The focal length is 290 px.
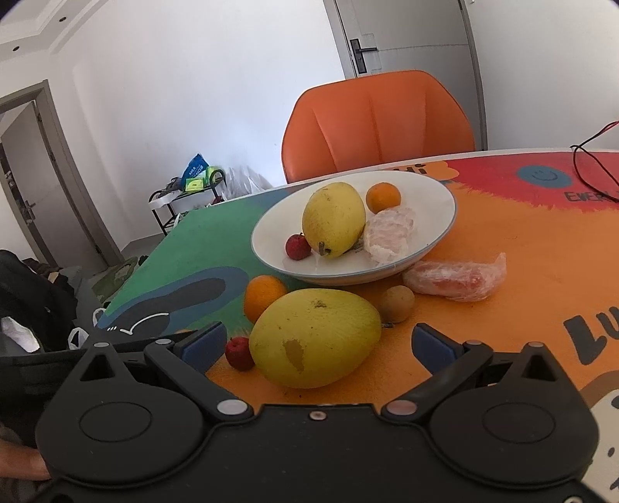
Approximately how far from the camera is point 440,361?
96 millimetres

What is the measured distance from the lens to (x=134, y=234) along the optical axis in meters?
2.40

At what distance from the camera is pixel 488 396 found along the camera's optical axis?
54 mm

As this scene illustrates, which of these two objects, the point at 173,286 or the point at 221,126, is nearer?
the point at 173,286

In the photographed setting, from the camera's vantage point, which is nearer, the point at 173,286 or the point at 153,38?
the point at 173,286

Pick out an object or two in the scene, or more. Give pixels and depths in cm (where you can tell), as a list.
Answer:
- yellow pear-like fruit (335,219): 24.5 cm
- big yellow fruit (315,337): 14.4 cm
- tabletop (542,279): 18.4 cm
- small red fruit (297,246): 27.7 cm
- small round brown fruit (397,304): 19.1 cm
- white bowl (433,228)

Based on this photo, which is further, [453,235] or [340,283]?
[453,235]

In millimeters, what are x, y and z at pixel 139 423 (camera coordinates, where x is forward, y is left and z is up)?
(44, 37, -35)

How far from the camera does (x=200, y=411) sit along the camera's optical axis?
0.06 meters

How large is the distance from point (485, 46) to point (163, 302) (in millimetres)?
1888

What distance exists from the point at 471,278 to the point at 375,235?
9.2cm

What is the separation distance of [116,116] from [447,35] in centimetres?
249.9

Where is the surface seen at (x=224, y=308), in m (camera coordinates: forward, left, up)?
(0.266, 0.090, -0.051)

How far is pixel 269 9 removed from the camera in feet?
4.19

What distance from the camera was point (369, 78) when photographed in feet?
2.16

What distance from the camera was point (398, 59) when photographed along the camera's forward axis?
140.9 cm

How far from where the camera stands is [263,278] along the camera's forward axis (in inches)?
8.71

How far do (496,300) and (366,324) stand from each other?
0.11 metres
